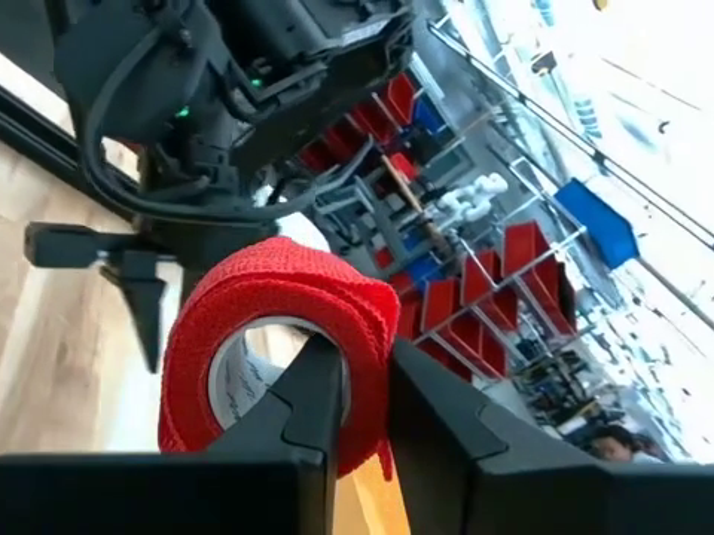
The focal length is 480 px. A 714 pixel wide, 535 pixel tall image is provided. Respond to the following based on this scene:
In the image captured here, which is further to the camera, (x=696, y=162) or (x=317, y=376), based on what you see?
(x=696, y=162)

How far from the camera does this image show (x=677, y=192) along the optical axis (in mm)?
4456

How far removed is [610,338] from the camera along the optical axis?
419.3cm

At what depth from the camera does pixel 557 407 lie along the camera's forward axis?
168.48 inches

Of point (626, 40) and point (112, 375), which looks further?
point (626, 40)

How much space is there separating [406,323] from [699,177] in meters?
2.937

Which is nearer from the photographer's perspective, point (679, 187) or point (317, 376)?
point (317, 376)

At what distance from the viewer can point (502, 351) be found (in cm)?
370.0

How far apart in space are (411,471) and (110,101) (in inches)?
8.47

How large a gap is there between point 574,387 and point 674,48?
2738 mm

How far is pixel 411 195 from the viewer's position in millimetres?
4085

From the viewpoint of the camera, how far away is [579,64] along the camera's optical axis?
15.615ft

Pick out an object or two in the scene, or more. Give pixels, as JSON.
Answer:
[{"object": "red wrap", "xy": [271, 349]}]

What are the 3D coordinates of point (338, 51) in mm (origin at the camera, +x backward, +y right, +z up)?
(-343, -14, 154)

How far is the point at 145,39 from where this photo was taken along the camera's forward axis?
0.216 m

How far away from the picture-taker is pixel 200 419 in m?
0.096

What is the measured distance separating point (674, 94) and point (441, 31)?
2297 millimetres

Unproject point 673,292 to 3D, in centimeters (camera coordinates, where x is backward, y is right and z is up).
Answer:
(-407.0, 254.0, -20.1)
